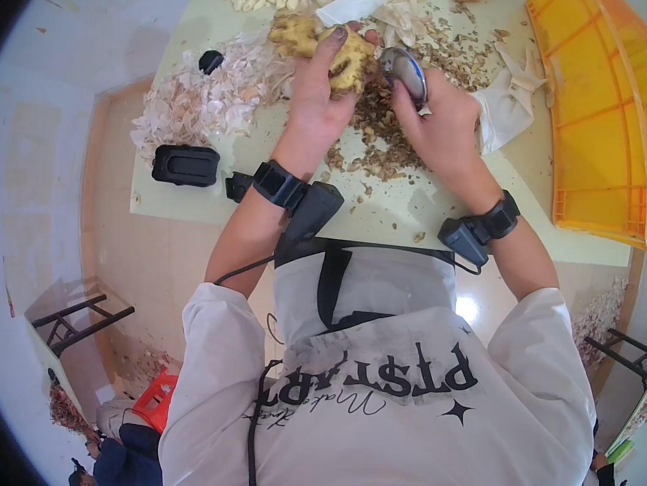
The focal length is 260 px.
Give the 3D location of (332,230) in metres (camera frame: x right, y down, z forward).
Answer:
(0.011, -0.015, 0.320)

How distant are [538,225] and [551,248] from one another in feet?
0.16

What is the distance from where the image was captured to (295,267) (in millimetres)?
494

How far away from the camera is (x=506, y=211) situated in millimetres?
224

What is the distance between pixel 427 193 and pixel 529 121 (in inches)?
7.57

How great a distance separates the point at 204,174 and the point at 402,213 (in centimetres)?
26.3

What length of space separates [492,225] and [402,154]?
0.14 meters

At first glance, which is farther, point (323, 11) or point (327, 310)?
point (327, 310)

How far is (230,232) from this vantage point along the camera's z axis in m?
0.29

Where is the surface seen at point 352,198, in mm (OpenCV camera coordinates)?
(35, -54, 310)

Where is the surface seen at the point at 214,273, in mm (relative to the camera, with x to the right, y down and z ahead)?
(-135, 38, 298)

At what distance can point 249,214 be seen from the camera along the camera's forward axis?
0.27 metres

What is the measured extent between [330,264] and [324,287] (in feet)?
0.14

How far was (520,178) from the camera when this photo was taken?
10.84 inches

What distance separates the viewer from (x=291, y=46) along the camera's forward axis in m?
0.20

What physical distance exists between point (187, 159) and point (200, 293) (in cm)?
18.2

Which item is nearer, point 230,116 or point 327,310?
point 230,116

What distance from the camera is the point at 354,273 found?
17.95 inches

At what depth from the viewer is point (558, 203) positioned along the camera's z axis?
26.1 cm

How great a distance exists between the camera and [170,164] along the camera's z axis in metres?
0.32
